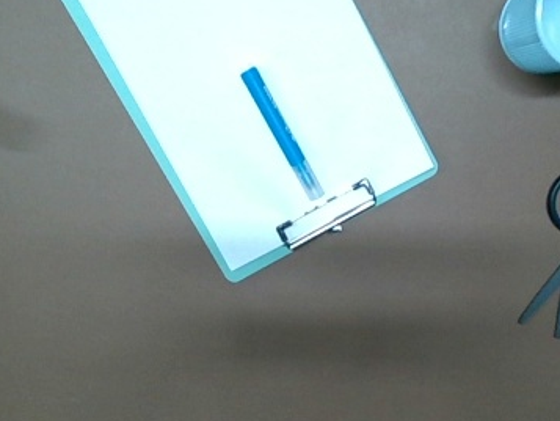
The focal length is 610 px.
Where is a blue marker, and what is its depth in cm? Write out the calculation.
Pixel: (256, 87)
Opposite edges: (248, 71), (317, 197)
Apparent span = √((317 - 248)² + (197 - 71)²) = 144 px
Actual span ≈ 12.7 cm
Depth = focal length · actual span / apparent span = 610 · 12.7 / 144 = 53.8 cm
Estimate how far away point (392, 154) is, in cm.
55.0
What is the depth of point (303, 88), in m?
0.540
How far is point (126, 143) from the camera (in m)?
0.551
